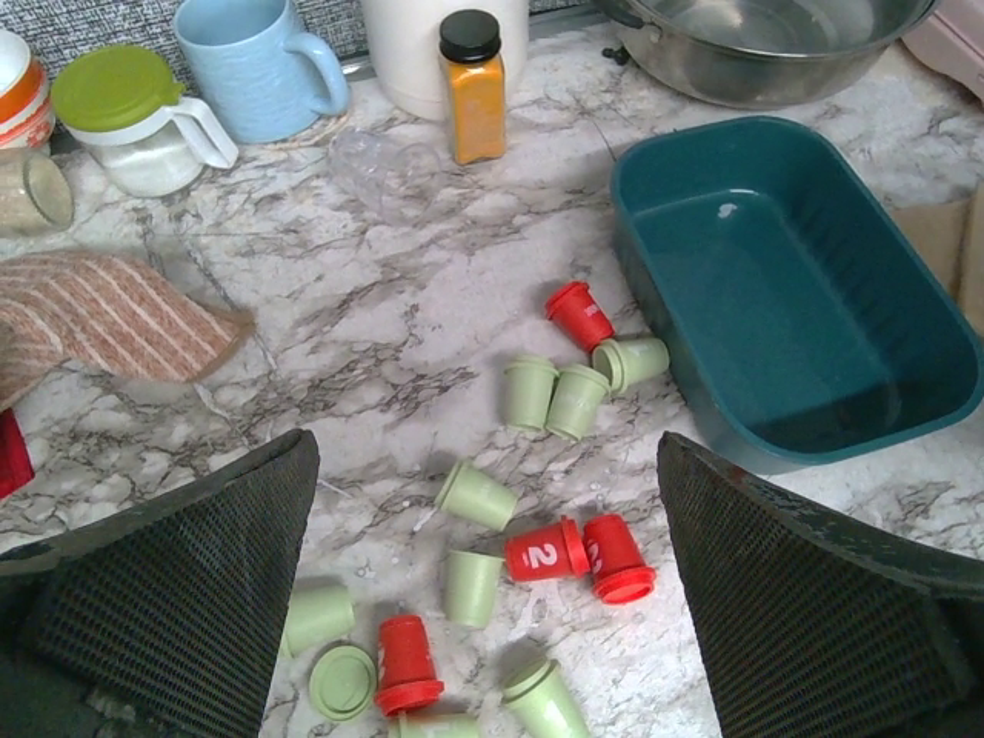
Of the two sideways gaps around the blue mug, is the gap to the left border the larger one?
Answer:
No.
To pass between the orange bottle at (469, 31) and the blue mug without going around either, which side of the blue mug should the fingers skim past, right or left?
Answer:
Right.
